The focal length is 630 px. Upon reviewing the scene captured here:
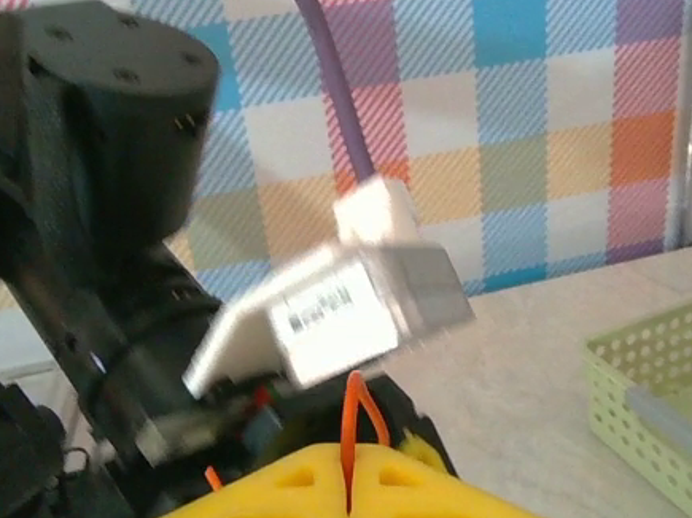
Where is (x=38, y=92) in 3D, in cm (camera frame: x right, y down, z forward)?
(-8.3, -4.5, 16.6)

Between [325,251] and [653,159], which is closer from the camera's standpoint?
[325,251]

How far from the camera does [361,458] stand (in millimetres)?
85

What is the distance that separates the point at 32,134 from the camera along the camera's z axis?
17.4cm

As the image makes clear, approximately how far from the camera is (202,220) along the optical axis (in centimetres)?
68.7

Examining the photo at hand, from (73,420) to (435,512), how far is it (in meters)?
0.616

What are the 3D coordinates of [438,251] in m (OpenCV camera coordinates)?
(0.025, -0.002, 0.170)

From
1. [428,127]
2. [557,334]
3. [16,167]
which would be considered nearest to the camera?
[16,167]

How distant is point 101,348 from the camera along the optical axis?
0.197m

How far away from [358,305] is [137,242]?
89 mm

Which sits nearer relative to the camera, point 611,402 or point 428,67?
point 611,402

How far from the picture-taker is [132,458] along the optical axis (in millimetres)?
179

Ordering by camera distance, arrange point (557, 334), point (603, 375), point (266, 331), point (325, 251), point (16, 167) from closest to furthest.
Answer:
point (325, 251) < point (266, 331) < point (16, 167) < point (603, 375) < point (557, 334)

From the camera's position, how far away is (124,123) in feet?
0.552

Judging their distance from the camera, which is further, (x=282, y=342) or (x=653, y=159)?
(x=653, y=159)

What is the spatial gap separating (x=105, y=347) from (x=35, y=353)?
58.7 cm

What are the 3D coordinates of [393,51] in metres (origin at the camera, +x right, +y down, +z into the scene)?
(0.051, -0.222, 0.663)

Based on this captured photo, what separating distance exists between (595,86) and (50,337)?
27.30 inches

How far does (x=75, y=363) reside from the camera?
0.206m

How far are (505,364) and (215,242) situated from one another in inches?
13.26

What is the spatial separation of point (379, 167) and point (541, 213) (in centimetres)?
22.5

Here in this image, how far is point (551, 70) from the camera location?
0.713m

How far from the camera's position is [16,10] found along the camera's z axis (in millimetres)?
178
